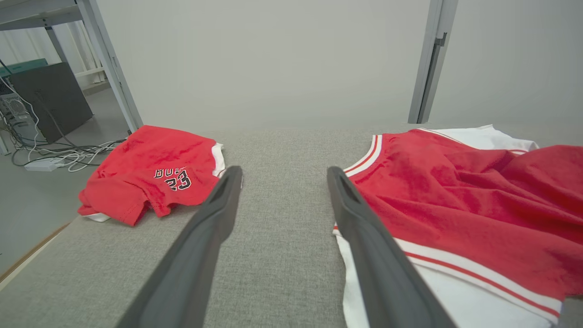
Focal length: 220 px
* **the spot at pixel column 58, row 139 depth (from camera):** 1429 millimeters.
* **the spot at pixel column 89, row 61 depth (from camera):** 2620 millimeters.
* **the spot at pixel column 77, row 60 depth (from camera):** 2495 millimeters.
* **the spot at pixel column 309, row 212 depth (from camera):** 245 millimeters.
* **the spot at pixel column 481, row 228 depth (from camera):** 177 millimeters.
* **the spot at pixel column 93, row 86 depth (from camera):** 2516 millimeters.
